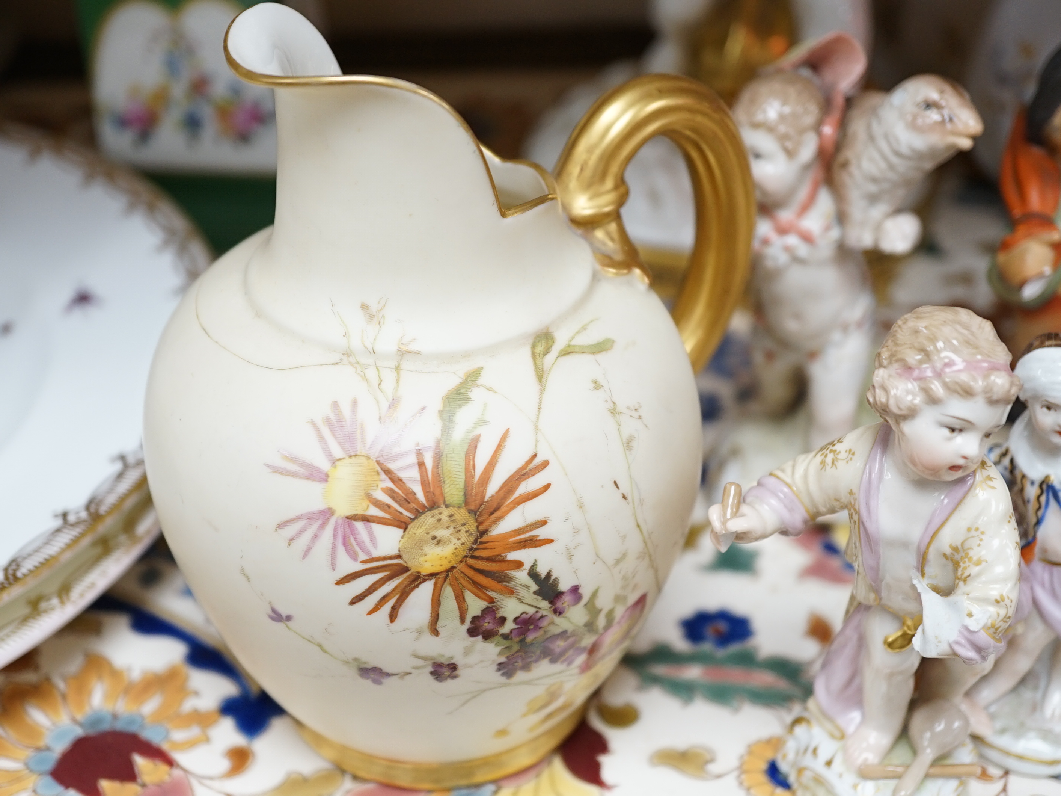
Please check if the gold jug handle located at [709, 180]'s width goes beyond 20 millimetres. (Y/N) Y.
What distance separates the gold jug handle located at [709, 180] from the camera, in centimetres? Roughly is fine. 46 centimetres.
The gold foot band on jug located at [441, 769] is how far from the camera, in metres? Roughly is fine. 0.47 metres.
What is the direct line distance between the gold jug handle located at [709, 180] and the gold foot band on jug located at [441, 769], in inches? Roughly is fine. 5 inches.
